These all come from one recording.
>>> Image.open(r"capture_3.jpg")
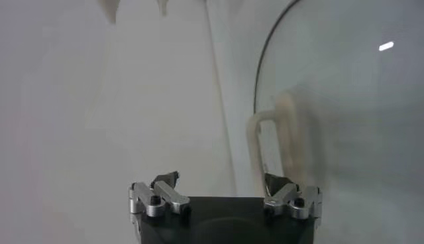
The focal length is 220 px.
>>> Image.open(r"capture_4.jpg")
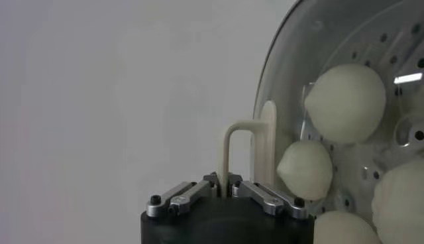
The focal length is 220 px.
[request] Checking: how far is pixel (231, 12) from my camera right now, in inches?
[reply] approx. 19.7 inches
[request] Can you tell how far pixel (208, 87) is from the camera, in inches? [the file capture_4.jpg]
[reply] approx. 20.1 inches
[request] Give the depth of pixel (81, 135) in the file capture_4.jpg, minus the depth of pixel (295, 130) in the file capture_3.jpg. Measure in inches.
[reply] 9.3 inches
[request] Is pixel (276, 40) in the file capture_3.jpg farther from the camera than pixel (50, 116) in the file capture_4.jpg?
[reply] nope
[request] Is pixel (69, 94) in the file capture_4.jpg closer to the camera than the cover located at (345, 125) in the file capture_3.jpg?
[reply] nope
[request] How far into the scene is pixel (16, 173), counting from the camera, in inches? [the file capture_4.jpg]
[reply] approx. 19.0 inches
